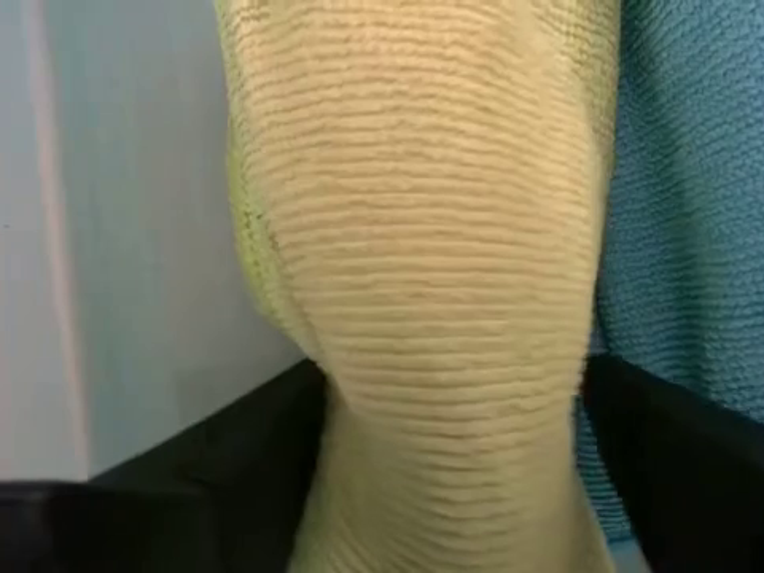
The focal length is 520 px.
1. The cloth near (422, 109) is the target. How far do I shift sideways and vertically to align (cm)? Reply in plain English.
Relative to where the gripper currently aims, the cloth near (422, 109) lies 0.7 cm to the left and 5.5 cm up.
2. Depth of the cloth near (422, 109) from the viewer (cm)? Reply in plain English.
Measured from the camera, the cloth near (422, 109) is 6.9 cm away.
